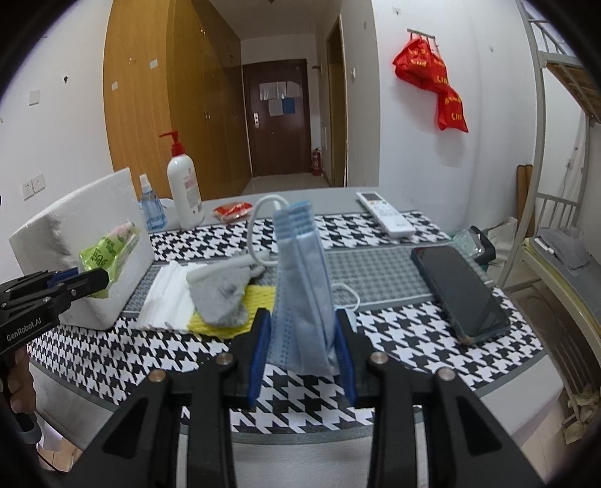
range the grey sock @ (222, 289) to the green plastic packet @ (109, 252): 4.9 inches.
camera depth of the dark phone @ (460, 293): 8.3 inches.
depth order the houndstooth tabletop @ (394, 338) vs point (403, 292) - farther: Point (403, 292).
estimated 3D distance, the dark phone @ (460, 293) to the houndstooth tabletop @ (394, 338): 4.0 inches.
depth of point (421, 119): 41.6 inches.
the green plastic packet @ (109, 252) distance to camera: 5.8 inches.
